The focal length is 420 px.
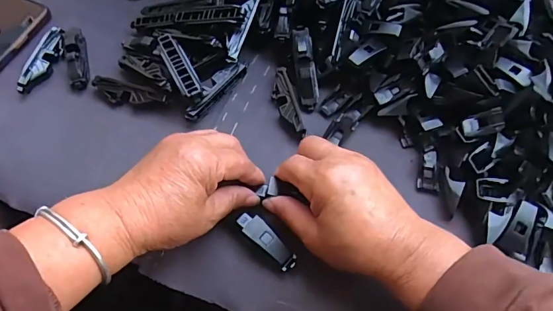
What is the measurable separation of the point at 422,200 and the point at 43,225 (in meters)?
0.284

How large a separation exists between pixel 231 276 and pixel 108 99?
0.206m

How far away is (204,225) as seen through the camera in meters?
0.298

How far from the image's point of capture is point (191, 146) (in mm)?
287

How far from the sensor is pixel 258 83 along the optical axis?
41.5 centimetres

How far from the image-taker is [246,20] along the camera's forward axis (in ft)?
1.318

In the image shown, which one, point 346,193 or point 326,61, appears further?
point 326,61

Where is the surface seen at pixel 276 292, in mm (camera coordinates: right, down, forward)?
(0, 107, 326)

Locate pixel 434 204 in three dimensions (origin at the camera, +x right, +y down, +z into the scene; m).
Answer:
(0.133, 0.041, 0.353)

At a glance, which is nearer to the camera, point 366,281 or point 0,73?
point 366,281

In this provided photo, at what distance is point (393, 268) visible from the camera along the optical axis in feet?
0.875

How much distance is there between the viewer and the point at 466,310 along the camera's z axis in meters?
0.241

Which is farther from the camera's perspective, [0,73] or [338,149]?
[0,73]

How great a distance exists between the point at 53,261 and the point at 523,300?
26.1cm

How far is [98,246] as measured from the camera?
0.250 m

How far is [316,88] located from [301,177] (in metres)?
0.132

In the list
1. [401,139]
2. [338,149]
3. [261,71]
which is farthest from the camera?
[261,71]

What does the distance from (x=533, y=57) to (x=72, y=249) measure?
39.2 cm

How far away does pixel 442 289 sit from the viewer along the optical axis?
25.0 cm

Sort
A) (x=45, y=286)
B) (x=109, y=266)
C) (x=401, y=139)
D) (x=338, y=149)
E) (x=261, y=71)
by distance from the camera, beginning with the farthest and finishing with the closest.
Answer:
1. (x=261, y=71)
2. (x=401, y=139)
3. (x=338, y=149)
4. (x=109, y=266)
5. (x=45, y=286)

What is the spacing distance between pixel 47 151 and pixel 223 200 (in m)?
0.197

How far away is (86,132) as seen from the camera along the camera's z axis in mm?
403

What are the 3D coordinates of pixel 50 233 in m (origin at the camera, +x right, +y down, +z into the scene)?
(-0.129, 0.045, 0.239)
